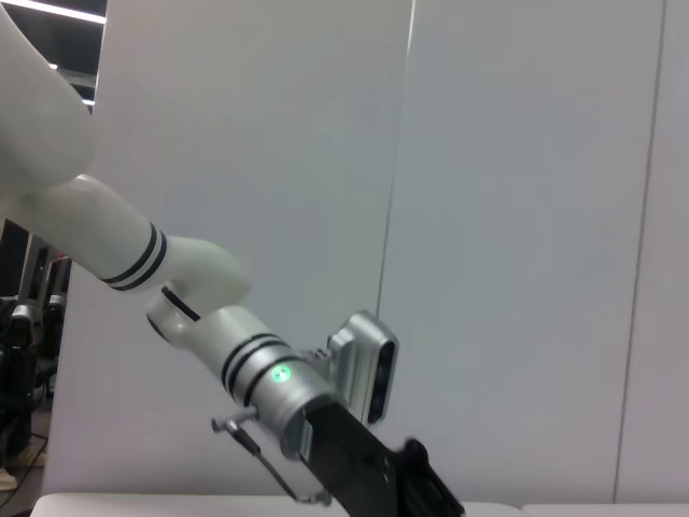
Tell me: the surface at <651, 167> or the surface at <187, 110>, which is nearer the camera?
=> the surface at <187, 110>
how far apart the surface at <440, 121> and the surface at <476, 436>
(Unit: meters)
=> 0.46 m
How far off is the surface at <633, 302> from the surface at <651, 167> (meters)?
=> 0.21 m
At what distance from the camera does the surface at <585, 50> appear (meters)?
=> 1.01 m
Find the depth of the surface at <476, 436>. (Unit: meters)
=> 0.96 m
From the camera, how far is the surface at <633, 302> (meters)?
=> 1.02 m
